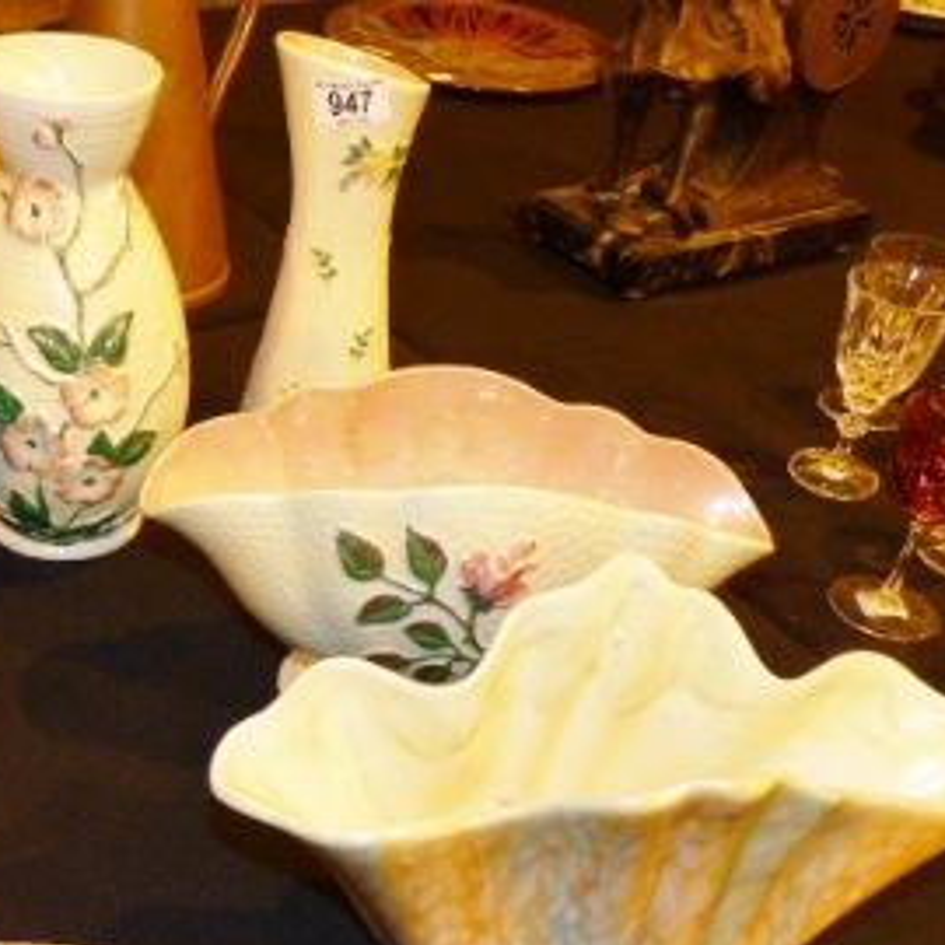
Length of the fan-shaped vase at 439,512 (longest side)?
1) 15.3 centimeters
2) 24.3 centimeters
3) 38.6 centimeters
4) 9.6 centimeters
2

